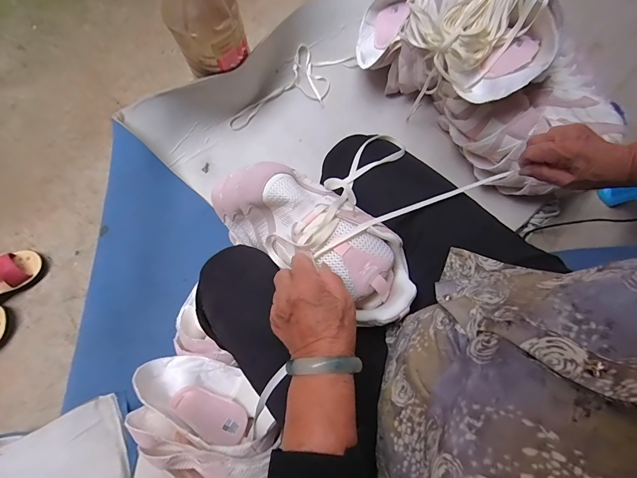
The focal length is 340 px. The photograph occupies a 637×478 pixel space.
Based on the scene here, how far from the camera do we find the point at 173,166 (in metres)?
0.850

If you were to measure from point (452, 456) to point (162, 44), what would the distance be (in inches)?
43.36

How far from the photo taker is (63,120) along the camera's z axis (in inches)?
35.15

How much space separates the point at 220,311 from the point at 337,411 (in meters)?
0.181

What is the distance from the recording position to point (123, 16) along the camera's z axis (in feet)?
3.133

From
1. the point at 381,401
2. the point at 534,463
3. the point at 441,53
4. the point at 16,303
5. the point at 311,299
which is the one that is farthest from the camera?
the point at 16,303

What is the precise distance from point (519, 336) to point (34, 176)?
1.086 metres

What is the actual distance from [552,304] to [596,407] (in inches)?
2.47

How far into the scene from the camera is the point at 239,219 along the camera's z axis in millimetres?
430

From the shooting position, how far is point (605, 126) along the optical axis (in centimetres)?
68.6

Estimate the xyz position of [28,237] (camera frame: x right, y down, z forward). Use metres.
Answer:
(-0.691, -0.005, 0.800)

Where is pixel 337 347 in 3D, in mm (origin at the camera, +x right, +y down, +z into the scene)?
(15, 90, 278)

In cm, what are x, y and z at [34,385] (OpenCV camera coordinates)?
(-62.4, 32.2, 73.8)

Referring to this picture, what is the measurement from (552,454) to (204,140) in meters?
0.879

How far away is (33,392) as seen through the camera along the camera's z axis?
0.733 metres

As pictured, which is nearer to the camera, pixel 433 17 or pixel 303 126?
pixel 433 17

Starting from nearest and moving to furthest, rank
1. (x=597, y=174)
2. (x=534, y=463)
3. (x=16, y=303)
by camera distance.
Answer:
(x=534, y=463), (x=597, y=174), (x=16, y=303)

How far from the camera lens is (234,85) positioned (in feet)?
2.748

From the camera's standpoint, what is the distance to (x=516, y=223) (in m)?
0.791

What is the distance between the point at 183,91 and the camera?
78.5 centimetres

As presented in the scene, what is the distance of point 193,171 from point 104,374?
1.606 feet

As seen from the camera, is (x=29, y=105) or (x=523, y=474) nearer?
(x=523, y=474)

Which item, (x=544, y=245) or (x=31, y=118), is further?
(x=31, y=118)
